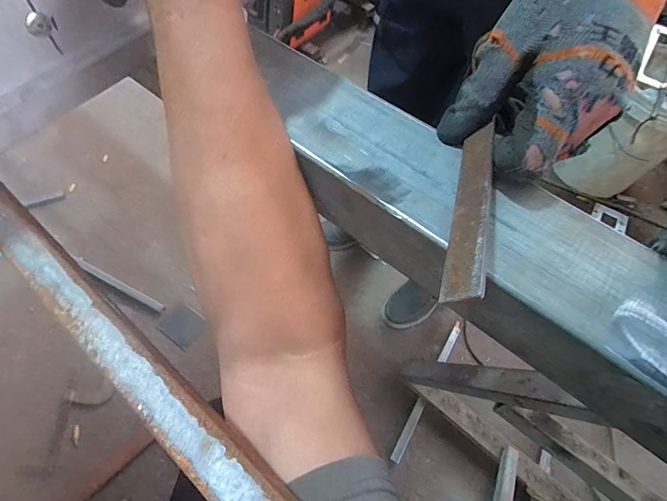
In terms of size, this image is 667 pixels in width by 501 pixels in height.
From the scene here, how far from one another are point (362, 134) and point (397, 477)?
85.6cm

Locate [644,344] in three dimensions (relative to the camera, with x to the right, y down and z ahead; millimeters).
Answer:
(154, 46, 179)

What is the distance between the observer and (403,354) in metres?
0.946

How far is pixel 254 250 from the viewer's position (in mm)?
215

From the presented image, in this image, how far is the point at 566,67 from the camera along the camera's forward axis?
18.2cm

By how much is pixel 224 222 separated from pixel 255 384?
100 millimetres

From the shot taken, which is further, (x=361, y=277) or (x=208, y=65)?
(x=361, y=277)

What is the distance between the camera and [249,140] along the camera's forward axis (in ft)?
0.686

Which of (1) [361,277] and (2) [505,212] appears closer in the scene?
(2) [505,212]

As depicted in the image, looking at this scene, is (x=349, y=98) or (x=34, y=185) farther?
(x=34, y=185)

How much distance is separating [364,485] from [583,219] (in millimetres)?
194

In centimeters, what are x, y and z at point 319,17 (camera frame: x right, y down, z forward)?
(-5.8, -92.9, 145.0)

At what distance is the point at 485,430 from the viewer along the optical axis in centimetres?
86.0

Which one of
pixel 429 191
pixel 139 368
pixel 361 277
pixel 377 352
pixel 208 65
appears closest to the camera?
pixel 139 368

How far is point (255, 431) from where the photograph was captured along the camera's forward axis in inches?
8.13

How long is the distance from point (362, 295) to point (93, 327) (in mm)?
900

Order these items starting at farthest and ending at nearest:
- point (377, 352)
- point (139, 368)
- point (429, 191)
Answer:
point (377, 352), point (429, 191), point (139, 368)

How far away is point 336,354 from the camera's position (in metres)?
0.235

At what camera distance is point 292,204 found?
0.744 ft

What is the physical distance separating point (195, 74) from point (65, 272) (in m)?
0.126

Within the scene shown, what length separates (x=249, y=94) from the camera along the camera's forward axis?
206 millimetres

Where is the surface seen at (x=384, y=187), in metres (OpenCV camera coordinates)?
(0.032, -0.039, 0.224)

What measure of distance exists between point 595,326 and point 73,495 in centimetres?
107.9
